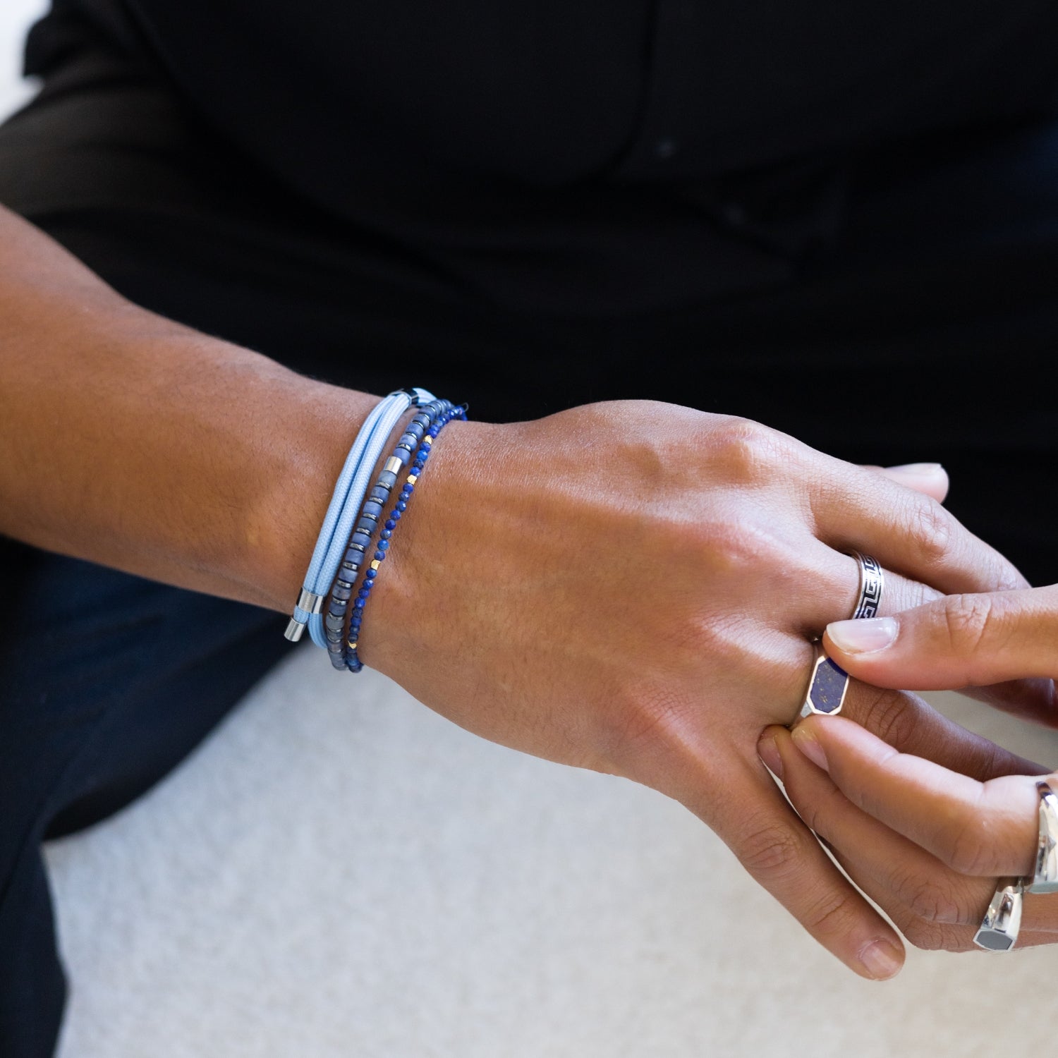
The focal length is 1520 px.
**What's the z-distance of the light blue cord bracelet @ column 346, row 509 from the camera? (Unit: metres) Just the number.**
0.343

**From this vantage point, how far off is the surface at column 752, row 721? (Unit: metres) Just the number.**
0.339

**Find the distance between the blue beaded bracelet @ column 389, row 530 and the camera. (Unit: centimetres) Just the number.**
34.6

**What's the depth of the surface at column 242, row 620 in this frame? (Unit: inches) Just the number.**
18.0

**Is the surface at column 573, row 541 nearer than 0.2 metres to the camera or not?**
No.

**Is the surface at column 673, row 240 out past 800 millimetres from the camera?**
No.

